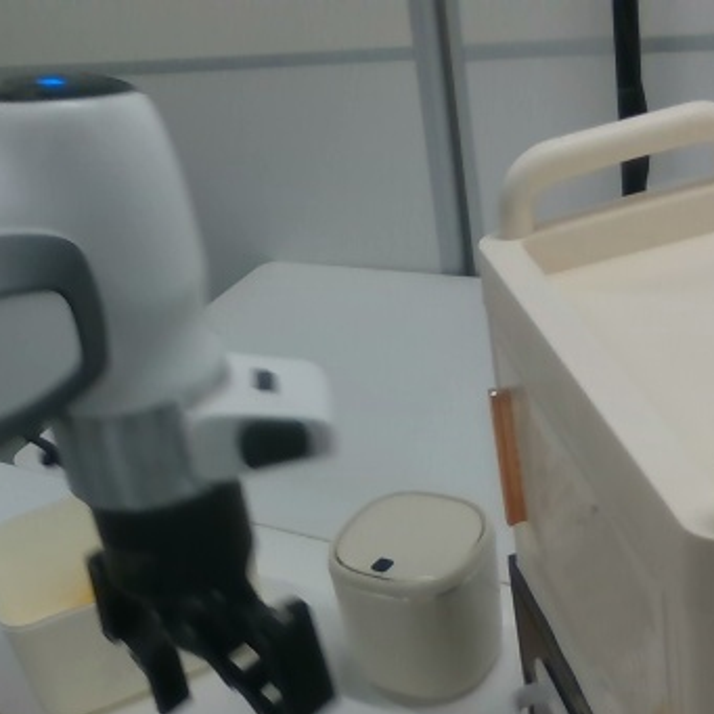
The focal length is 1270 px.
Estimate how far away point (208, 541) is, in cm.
58.8
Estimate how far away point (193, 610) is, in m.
0.625
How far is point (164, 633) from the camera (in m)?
0.660
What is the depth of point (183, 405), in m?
0.548
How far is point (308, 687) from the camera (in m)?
0.617
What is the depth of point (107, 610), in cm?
69.0
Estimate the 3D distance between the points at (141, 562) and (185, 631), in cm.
5.3
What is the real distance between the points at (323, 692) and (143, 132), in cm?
27.4
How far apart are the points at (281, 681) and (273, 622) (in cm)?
3.0
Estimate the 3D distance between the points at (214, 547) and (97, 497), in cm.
6.1
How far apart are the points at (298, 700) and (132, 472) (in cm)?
13.8
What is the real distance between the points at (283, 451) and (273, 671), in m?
0.108
